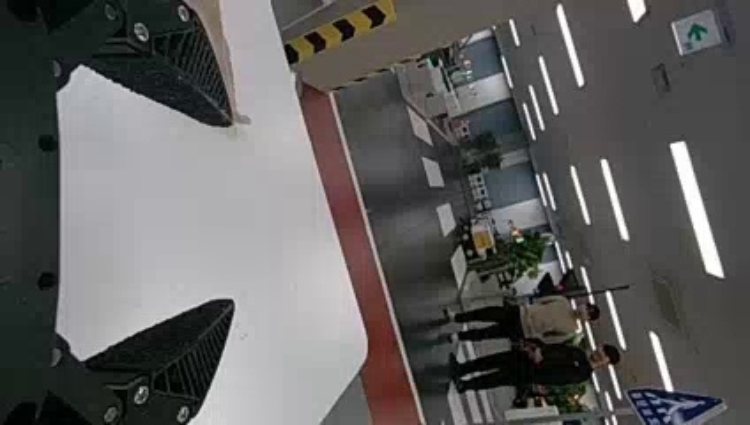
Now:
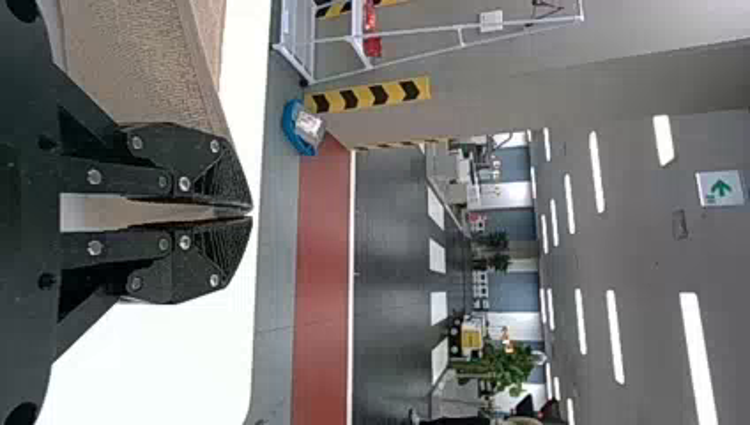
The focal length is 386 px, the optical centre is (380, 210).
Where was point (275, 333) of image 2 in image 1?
hidden
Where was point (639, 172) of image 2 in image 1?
[613, 36]
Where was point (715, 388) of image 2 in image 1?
[711, 221]
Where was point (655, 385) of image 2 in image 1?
[658, 233]
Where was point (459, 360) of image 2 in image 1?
[476, 261]
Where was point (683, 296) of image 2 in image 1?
[673, 146]
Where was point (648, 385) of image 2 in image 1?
[651, 235]
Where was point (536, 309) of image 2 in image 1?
[536, 195]
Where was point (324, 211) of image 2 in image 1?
[323, 160]
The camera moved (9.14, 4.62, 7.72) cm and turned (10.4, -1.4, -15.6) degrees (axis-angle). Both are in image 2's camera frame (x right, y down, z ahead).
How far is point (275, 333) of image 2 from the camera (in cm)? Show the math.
In image 1: hidden, so can't triangulate
Estimated depth ≈ 196.6 cm
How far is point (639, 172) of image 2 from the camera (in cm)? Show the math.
In image 1: (613, 36)
Lens distortion: small
Without the rotation = (613, 36) rotated by (-10.4, 1.4, 15.6) degrees = (642, 178)
Disparity in y = 178 - 172 = 6 px, too small to triangulate
Estimated depth ≈ 421.9 cm
